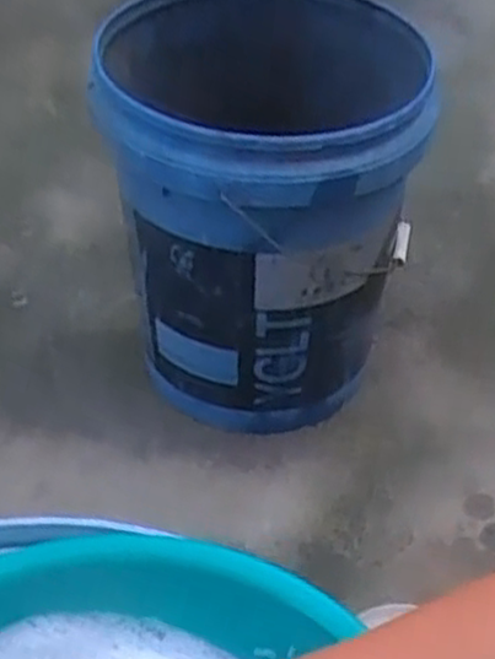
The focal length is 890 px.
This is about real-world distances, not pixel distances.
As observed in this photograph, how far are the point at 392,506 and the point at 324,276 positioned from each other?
0.893 ft

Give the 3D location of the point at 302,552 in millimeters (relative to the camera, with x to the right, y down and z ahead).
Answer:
(57, 231, 906)

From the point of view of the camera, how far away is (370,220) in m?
0.844

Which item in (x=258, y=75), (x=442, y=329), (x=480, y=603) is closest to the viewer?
(x=480, y=603)

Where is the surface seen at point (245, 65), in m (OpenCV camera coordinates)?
(-0.001, -0.262, 0.944)

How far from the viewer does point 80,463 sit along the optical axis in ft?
3.295

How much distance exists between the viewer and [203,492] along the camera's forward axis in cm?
96.5

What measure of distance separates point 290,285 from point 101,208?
1.702ft

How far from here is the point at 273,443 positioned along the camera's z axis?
1007 millimetres

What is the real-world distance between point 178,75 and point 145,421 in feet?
1.252

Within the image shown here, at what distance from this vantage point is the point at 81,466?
1.001 metres

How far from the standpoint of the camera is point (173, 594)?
501 mm

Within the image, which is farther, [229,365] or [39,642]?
[229,365]

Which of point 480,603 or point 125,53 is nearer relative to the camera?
point 480,603

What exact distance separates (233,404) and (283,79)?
0.342 m

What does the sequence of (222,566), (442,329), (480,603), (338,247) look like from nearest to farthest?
(480,603)
(222,566)
(338,247)
(442,329)

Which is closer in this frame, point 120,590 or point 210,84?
point 120,590

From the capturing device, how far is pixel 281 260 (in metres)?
0.846

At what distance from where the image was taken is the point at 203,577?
1.617ft

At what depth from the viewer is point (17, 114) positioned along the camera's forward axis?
1.537 m

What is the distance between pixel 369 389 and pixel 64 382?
366mm

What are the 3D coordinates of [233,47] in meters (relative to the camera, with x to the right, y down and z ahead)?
(-0.012, -0.275, 0.928)

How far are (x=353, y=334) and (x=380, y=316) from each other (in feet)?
0.591
